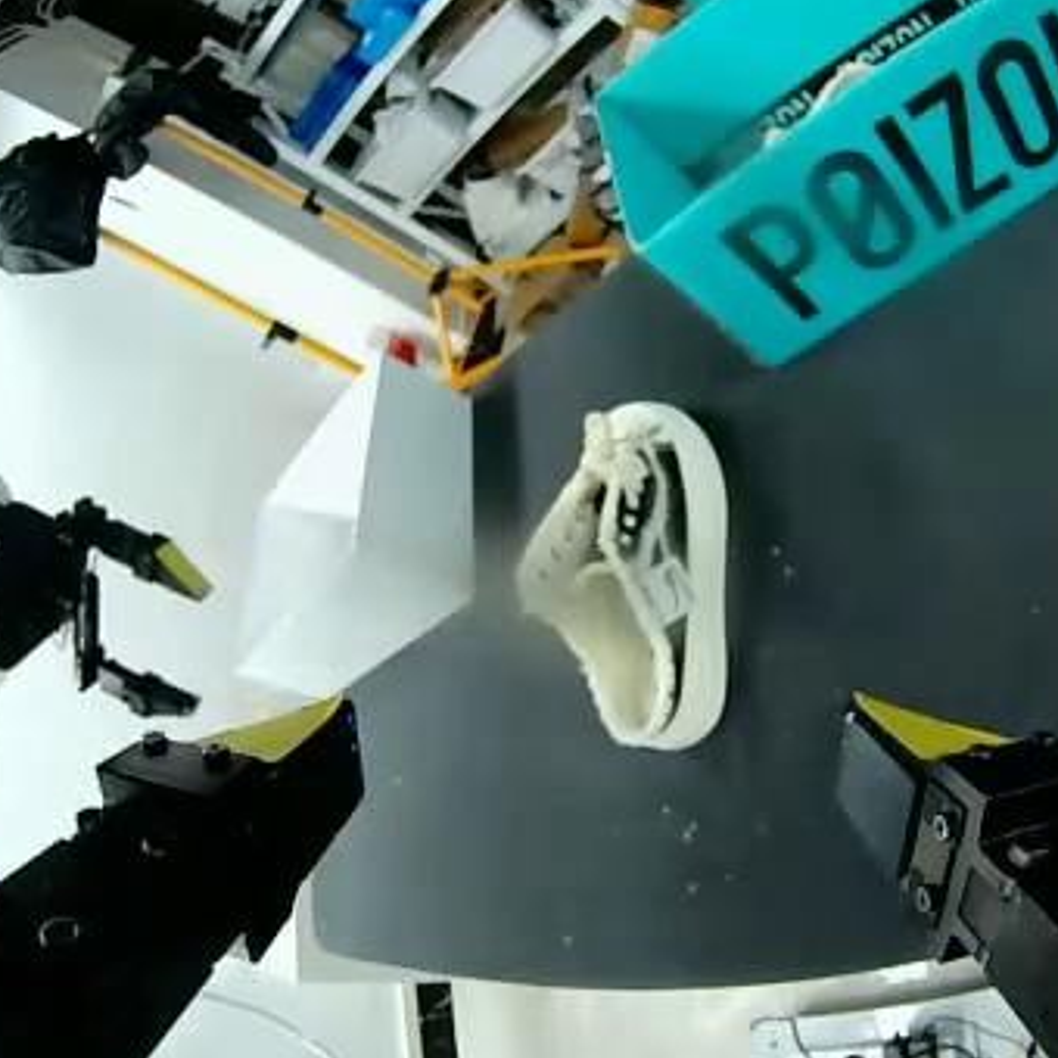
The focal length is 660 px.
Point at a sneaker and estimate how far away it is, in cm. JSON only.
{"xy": [623, 558], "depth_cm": 39.8}
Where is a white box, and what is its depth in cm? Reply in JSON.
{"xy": [368, 518], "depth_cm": 60.7}
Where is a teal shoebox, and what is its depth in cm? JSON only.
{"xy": [791, 200], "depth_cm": 36.2}
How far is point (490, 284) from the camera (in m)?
2.654
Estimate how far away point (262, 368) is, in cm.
206.3
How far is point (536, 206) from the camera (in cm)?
256.1
